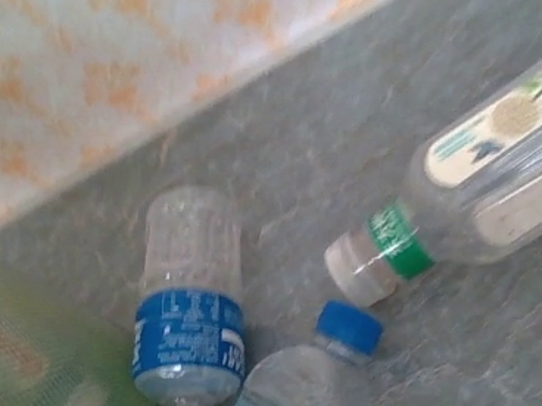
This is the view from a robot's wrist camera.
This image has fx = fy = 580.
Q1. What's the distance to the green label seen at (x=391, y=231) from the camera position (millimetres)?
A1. roughly 290 mm

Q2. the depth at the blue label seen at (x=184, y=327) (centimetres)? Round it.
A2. roughly 31 cm

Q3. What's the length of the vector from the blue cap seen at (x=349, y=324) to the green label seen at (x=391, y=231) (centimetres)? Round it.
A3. roughly 5 cm

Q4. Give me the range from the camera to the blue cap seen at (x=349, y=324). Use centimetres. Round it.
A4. roughly 28 cm

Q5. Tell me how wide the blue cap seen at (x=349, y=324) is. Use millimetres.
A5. roughly 18 mm

